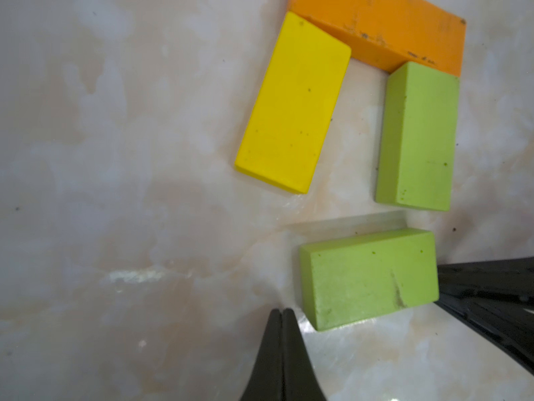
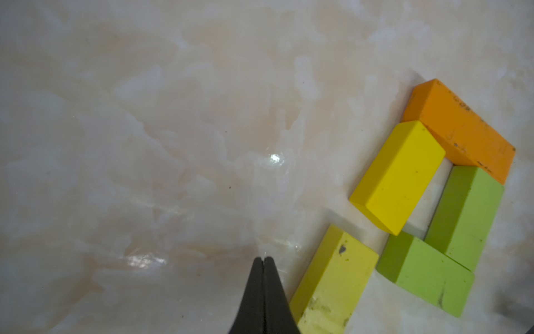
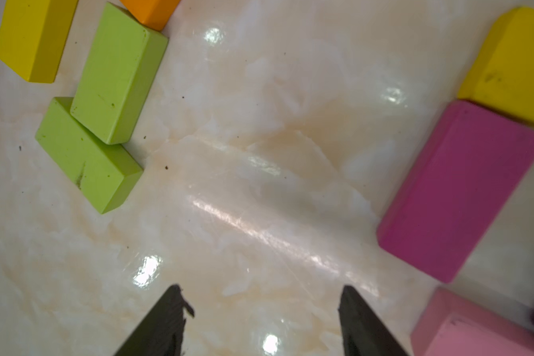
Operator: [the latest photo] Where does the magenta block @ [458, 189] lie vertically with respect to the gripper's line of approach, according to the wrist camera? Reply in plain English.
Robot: A correction of 0.033 m up.
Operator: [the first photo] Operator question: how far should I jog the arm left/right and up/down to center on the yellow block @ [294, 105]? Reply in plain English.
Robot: The offset is 0.004 m right and 0.078 m up.
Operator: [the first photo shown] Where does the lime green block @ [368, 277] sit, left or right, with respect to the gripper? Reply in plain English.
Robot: Right for the lime green block @ [368, 277].
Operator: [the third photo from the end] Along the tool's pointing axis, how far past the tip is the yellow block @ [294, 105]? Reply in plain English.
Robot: Roughly 0.029 m.
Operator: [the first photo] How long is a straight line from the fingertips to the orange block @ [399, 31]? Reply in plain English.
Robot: roughly 0.129 m
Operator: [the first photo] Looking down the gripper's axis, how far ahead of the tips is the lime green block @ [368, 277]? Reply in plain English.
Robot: Approx. 0.006 m.
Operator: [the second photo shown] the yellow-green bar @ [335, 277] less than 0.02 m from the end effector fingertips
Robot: no
